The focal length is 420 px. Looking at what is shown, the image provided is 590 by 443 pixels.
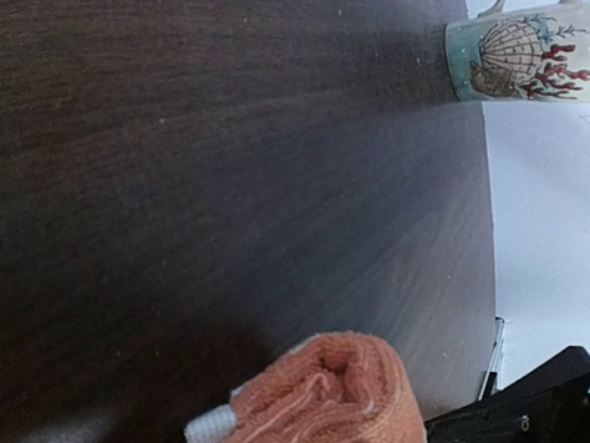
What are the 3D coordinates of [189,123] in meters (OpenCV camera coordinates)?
(-0.026, -0.024, 0.101)

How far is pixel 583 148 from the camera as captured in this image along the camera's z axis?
17.80 inches

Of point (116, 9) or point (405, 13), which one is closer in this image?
point (116, 9)

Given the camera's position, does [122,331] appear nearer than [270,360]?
Yes

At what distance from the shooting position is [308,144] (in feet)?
0.476

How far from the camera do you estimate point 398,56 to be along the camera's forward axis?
0.222m

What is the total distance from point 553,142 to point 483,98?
222 mm

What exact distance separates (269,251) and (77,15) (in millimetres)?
84

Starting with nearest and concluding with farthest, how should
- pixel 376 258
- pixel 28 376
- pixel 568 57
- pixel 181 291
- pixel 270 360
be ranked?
1. pixel 28 376
2. pixel 181 291
3. pixel 270 360
4. pixel 376 258
5. pixel 568 57

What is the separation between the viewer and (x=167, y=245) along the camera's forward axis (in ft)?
0.311

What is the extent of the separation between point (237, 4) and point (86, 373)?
0.105 m

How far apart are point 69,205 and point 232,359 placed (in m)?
0.061

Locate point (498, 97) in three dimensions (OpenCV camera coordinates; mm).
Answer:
(171, -109, 319)

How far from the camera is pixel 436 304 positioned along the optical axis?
273 millimetres

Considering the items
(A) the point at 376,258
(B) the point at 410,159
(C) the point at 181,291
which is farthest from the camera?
(B) the point at 410,159

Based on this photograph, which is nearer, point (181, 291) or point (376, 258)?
point (181, 291)

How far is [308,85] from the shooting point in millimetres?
145

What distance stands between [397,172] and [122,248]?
0.162m

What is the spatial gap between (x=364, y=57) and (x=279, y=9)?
2.58 inches

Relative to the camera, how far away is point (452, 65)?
31.7 centimetres

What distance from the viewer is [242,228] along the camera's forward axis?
0.382ft

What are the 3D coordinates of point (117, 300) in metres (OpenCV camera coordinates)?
(-0.038, 0.016, 0.083)

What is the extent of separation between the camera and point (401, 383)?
9.7cm
